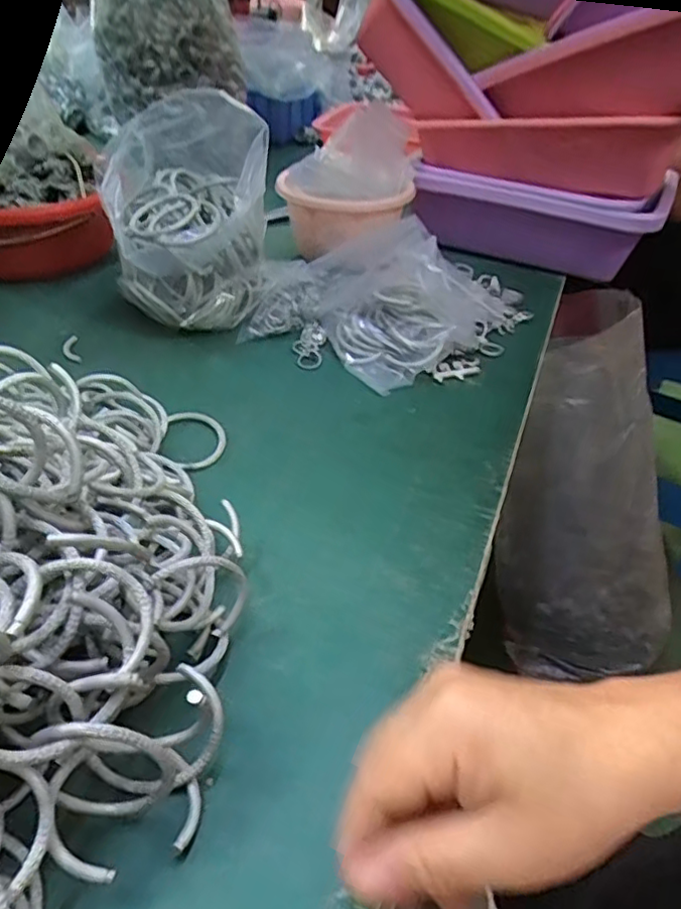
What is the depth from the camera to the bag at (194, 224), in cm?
54.5
